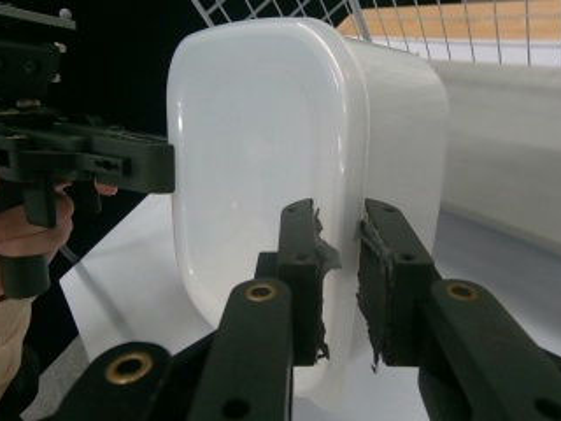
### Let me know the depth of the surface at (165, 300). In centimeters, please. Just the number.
37.7

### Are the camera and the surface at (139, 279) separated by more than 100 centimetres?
no

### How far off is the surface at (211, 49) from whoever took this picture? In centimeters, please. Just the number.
15.9

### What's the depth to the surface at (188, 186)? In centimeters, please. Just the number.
19.1

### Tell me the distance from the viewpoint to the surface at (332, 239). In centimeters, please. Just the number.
10.1

